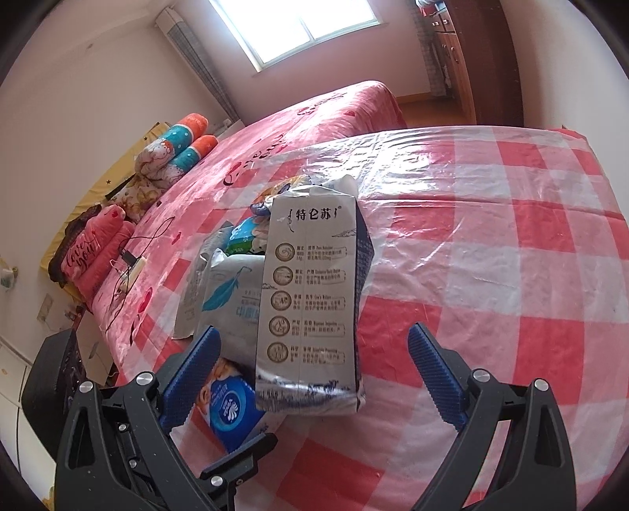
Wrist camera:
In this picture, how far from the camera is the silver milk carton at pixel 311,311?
~12.7 centimeters

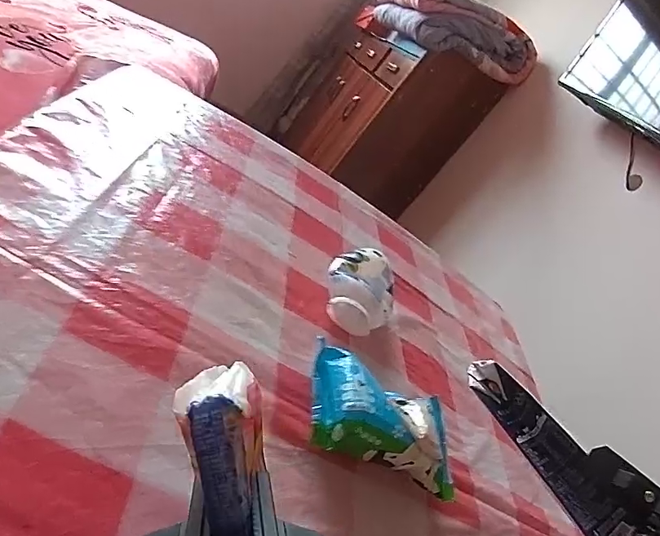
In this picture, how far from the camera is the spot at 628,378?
~80.8 centimeters

